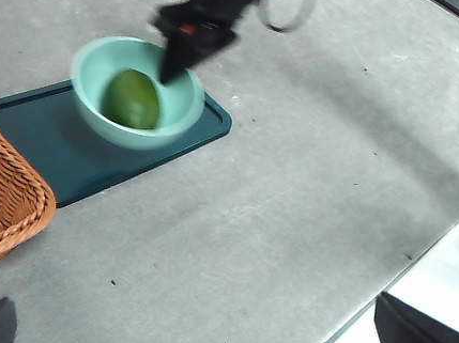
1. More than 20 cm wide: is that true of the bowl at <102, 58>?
No.
